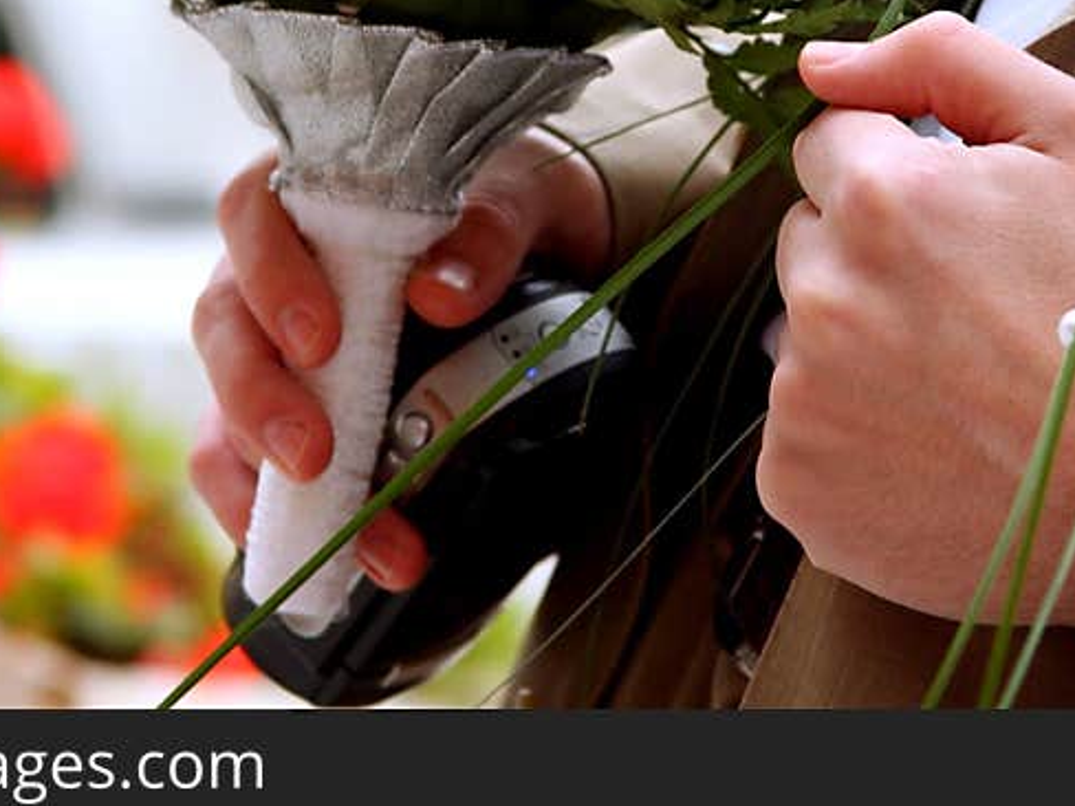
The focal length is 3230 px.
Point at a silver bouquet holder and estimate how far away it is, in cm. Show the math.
Position in the image: (364, 223)
Edge pixels: (298, 628), (395, 25)
Size in pixels = √((395 − 298)² + (628 − 25)²) = 611 px
Actual size ≈ 10.7 cm
Distance from the camera = focal length × actual size ÷ size in pixels = 3230 × 10.7 ÷ 611 = 56.6 cm
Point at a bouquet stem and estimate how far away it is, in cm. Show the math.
Position in the image: (342, 393)
Edge pixels: (294, 630), (382, 208)
Size in pixels = √((382 − 294)² + (630 − 208)²) = 431 px
Actual size ≈ 8.0 cm
Distance from the camera = focal length × actual size ÷ size in pixels = 3230 × 8.0 ÷ 431 = 60.0 cm
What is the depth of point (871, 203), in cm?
48.7
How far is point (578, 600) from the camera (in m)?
0.62
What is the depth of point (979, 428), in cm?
48.7
